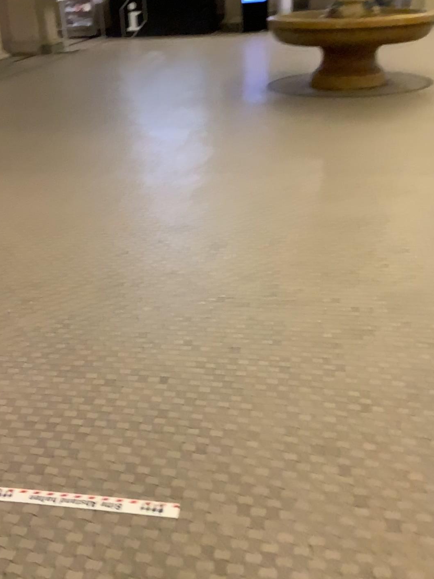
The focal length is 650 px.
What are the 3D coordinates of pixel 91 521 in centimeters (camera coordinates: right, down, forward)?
(-34, 63, 176)

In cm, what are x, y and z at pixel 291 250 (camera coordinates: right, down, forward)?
(39, -20, 341)

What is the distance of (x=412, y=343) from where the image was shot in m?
2.54

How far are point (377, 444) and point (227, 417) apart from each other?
19.1 inches

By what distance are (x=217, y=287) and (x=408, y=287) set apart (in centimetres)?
87

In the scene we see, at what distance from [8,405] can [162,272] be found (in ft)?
3.87

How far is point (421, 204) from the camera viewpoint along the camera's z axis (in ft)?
13.1

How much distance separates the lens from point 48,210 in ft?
13.5

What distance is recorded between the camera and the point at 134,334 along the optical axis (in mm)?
2678

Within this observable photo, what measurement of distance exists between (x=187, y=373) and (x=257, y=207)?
1.85 metres

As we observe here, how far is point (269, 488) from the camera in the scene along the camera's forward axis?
187cm

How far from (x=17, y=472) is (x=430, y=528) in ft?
3.87

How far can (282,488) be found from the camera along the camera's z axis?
73.5 inches

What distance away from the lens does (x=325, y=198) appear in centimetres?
414

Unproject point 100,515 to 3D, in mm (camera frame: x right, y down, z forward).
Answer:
(-320, 623, 1779)

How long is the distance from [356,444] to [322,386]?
0.32m

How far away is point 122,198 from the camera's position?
14.0 feet

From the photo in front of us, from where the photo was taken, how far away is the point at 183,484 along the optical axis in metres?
1.89
